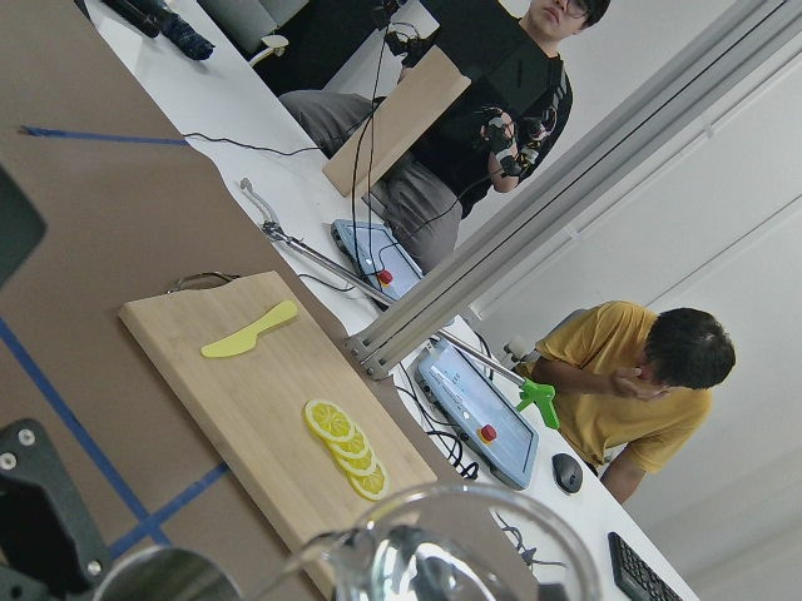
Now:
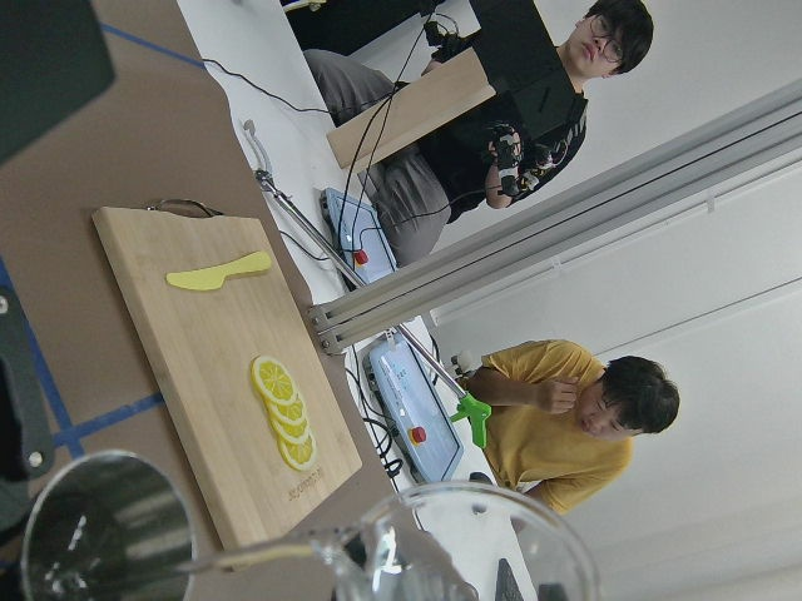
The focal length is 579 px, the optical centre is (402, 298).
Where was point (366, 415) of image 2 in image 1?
[431, 427]
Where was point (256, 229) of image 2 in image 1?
[275, 281]
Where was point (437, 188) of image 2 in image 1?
[442, 188]
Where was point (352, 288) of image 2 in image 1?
[385, 308]
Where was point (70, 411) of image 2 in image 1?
[144, 502]
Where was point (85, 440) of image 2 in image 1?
[165, 524]
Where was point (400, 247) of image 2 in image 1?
[421, 255]
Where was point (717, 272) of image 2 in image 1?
[747, 188]
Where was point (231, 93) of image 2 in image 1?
[218, 159]
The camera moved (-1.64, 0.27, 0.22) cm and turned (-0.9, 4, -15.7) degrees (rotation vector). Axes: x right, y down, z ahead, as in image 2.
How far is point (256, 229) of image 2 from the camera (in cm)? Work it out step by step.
Match in image 1: (275, 281)
Lens distortion: small
Corrected for the turn = (275, 281) rotated by (0.9, -4, 15.7) degrees = (243, 232)
Disparity in x = 243 − 256 = -13 px
Pixels from centre = 243 − 402 = -159 px
Depth = (focal length × move right − pixels from centre × move ahead) ÷ disparity = (579 × (-1.64) − (-159) × 0.22) ÷ (-13) = (-949.56 − (-34.98)) ÷ (-13) = -914.58 ÷ (-13) = 70.4 cm
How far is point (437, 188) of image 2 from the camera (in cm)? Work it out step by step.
Match in image 1: (442, 188)
Lens distortion: small
Corrected for the turn = (442, 188) rotated by (0.9, -4, 15.7) degrees = (432, 189)
Disparity in x = 432 − 437 = -5 px, too small to triangulate
Depth ≈ 166.6 cm
